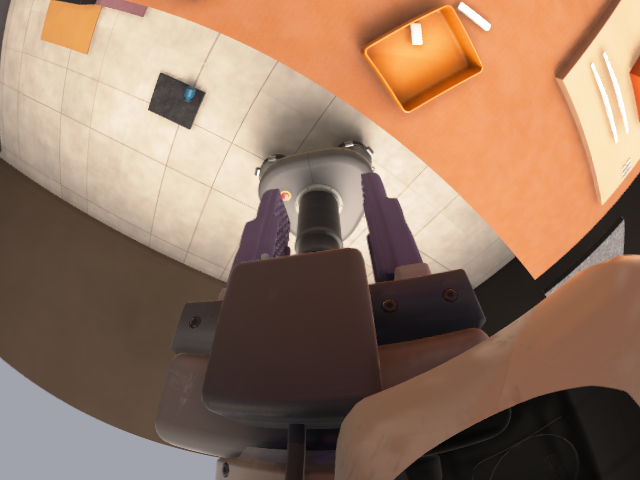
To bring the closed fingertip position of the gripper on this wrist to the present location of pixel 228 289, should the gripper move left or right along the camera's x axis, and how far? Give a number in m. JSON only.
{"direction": "left", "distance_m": 0.022}

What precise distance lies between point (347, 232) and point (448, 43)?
918 millimetres

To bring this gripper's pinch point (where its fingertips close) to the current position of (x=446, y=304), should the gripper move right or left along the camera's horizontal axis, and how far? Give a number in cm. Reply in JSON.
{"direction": "right", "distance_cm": 3.2}

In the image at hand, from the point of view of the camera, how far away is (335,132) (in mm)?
1109

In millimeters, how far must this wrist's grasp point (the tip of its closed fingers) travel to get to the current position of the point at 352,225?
993

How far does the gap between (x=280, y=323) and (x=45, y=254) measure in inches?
78.23

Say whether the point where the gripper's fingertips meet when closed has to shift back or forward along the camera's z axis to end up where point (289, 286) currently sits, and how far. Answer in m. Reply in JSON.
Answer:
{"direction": "back", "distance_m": 0.105}

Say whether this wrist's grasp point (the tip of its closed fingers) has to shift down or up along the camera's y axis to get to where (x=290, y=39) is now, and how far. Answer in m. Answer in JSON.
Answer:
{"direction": "up", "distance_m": 0.278}

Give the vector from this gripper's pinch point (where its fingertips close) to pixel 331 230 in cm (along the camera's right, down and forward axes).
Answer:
(3.4, -0.6, 67.0)

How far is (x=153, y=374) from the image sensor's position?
1.094 meters

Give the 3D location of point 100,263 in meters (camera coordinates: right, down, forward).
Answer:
(-1.423, 0.152, 1.256)

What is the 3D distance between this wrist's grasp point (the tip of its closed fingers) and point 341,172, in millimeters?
847

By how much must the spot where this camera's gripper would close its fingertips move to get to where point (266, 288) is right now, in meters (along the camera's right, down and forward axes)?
(-0.013, 0.034, -0.104)

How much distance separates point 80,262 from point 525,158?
213.7cm

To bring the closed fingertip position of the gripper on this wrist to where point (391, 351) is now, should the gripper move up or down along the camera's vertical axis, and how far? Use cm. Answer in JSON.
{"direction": "down", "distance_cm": 5.1}

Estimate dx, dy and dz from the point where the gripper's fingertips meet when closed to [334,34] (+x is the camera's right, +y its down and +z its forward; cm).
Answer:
(2.0, -28.4, 14.8)

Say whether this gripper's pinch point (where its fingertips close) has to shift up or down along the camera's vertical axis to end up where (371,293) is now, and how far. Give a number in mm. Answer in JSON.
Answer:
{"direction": "down", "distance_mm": 40}

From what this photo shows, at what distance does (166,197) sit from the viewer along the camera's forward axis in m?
1.316

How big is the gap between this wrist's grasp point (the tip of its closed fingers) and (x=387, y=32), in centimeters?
33.0

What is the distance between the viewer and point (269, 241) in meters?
0.115
